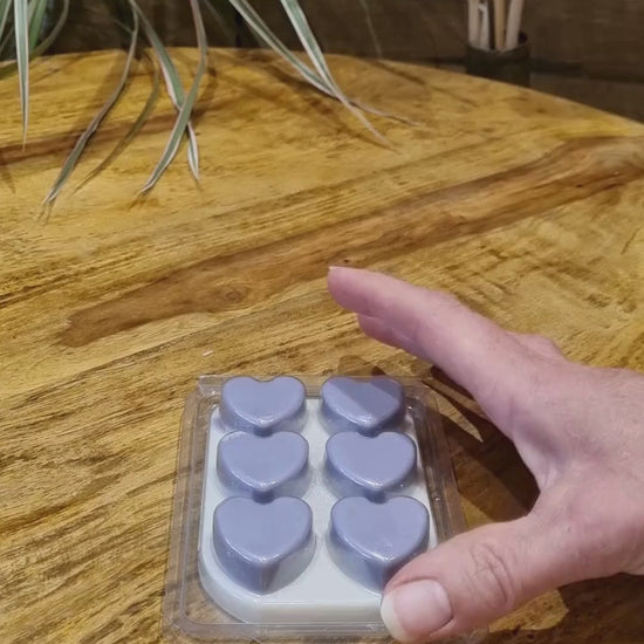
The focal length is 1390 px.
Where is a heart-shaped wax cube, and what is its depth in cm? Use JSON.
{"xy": [264, 541], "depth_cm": 45.8}
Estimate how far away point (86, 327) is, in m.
0.57
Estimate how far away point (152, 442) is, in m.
0.52
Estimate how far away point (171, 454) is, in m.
0.51
